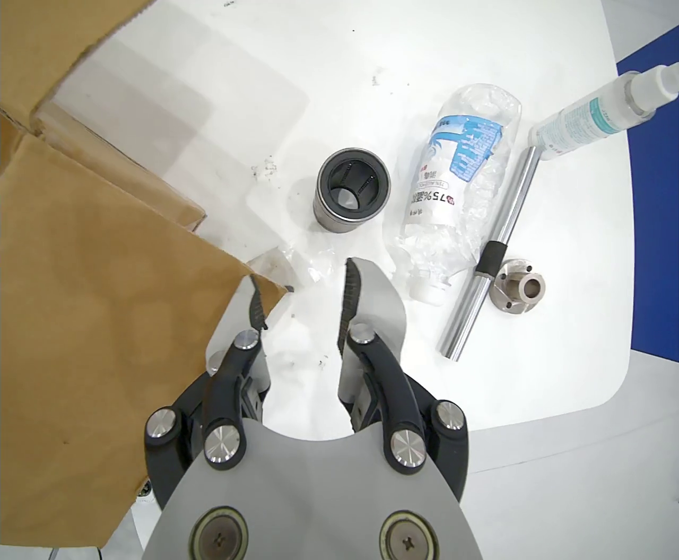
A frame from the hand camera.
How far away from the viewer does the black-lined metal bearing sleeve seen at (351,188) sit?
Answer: 231 mm
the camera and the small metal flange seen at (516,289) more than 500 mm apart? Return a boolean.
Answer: false
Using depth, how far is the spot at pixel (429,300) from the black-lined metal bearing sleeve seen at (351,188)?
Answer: 122 mm
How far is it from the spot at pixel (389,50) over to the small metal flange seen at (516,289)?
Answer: 272 mm
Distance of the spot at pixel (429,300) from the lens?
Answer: 221 mm
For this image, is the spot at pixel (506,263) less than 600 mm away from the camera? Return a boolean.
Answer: true
